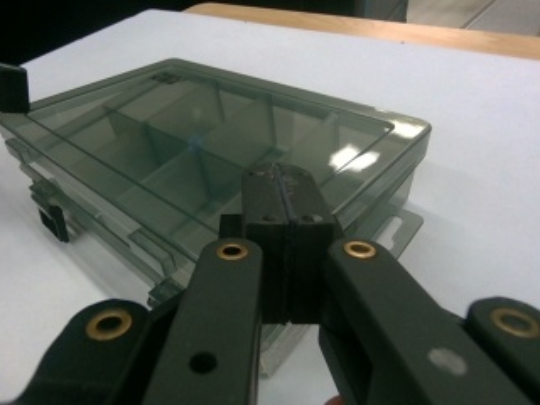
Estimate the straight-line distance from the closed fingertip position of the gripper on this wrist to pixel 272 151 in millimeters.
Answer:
139

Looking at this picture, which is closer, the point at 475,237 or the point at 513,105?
the point at 475,237

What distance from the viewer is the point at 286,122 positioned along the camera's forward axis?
23.1 centimetres

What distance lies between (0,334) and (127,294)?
63 millimetres

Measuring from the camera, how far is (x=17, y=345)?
165mm

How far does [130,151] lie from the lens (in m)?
0.217

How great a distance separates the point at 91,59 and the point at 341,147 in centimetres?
37.5

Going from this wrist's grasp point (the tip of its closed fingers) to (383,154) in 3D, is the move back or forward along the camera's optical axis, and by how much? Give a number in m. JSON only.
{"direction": "forward", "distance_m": 0.055}

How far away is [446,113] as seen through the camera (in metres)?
0.264

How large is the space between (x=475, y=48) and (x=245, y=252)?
1.325ft

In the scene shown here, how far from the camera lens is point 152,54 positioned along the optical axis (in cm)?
41.4

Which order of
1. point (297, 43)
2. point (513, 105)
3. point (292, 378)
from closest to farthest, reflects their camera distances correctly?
1. point (292, 378)
2. point (513, 105)
3. point (297, 43)

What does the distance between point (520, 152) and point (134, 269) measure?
0.756 ft

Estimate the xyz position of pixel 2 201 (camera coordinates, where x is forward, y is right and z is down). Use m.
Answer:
(0.247, -0.190, -0.001)

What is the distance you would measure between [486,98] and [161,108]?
230mm

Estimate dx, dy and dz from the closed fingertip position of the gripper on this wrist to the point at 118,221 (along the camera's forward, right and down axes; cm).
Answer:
(4.2, -6.7, 0.2)

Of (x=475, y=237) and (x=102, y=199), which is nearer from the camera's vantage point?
(x=102, y=199)

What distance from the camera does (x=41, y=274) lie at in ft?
0.641

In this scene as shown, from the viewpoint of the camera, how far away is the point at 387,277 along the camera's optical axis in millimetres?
67

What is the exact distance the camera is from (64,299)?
7.15 inches

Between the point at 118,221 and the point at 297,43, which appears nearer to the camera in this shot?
the point at 118,221

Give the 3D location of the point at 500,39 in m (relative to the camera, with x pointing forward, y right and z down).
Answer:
(0.382, 0.231, -0.164)

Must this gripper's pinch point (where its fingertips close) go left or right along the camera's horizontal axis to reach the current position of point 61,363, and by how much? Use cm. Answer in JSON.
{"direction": "left", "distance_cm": 3.1}

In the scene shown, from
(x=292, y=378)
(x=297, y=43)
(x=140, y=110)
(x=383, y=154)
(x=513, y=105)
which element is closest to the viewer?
(x=292, y=378)

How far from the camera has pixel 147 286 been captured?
0.597 feet

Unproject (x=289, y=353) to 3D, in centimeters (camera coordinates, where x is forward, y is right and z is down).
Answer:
(15.1, 0.8, 6.2)

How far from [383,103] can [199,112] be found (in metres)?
0.139
